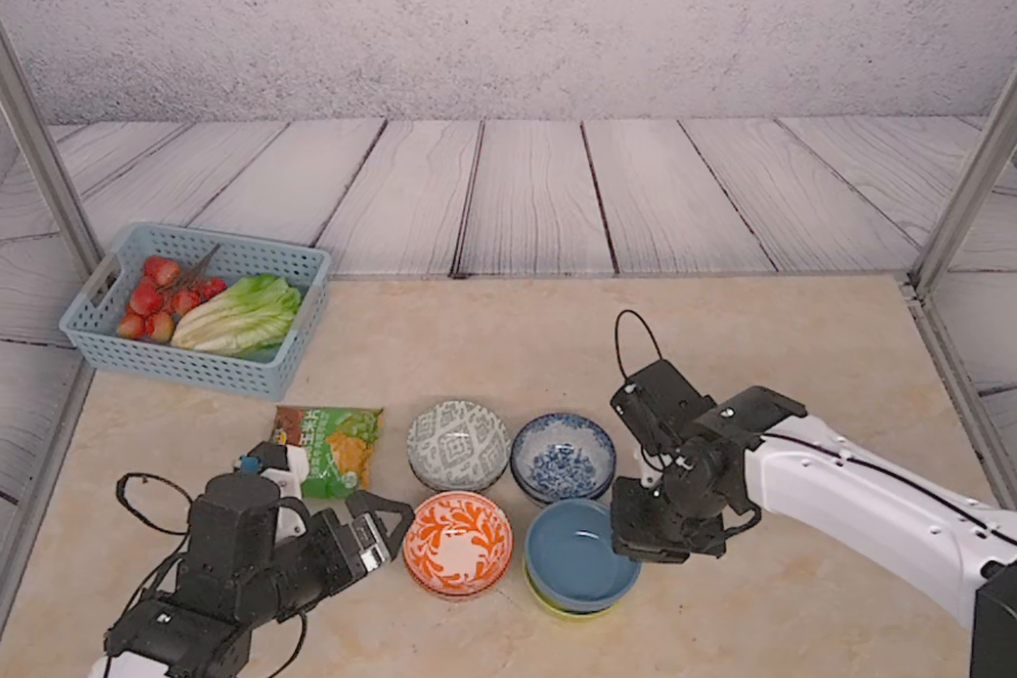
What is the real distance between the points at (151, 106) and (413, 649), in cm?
70.7
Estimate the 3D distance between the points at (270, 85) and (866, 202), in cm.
79.5
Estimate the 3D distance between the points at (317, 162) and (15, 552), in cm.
59.3
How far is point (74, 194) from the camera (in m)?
1.151
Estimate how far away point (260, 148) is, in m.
1.121
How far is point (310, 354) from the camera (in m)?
1.161
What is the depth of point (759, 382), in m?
1.125
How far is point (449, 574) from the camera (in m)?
0.919
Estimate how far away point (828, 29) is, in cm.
98.9
